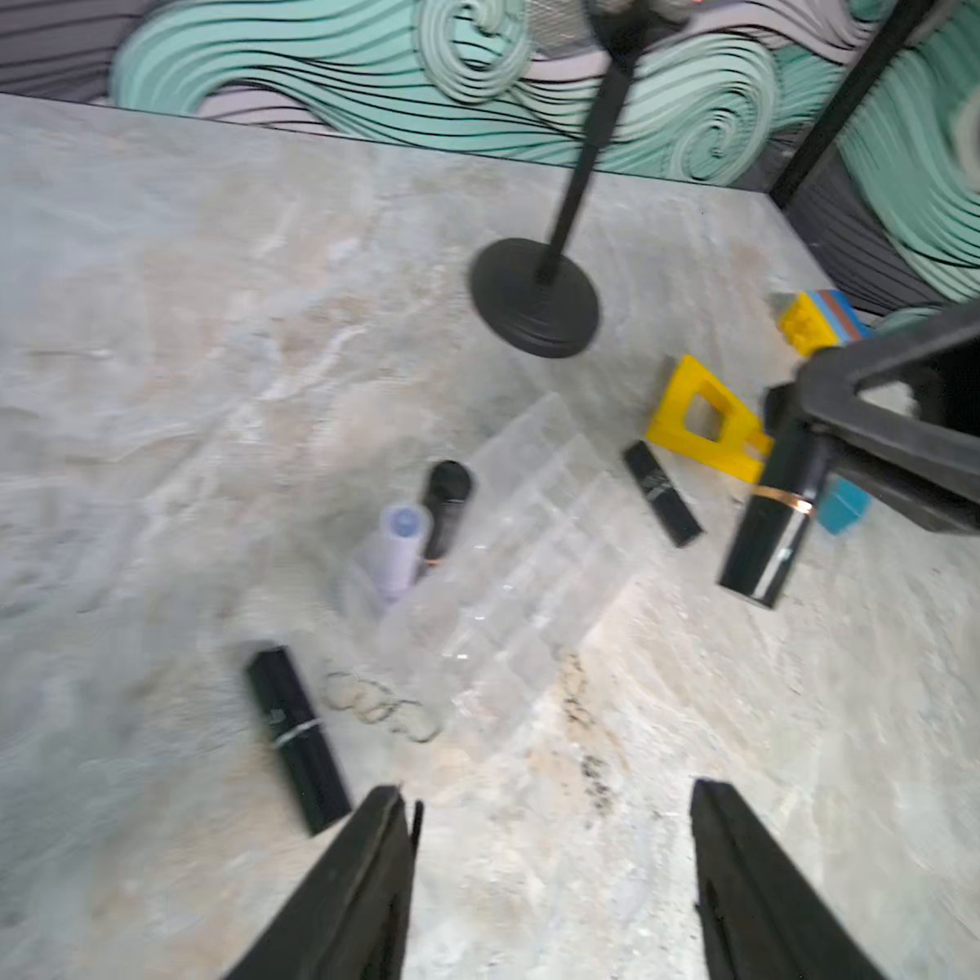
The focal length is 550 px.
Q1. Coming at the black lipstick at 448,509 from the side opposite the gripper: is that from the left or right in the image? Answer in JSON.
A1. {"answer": "left"}

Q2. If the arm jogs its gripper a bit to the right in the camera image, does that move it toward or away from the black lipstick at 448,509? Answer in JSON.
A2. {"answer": "away from"}

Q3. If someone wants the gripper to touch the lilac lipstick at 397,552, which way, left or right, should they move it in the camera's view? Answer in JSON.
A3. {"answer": "left"}

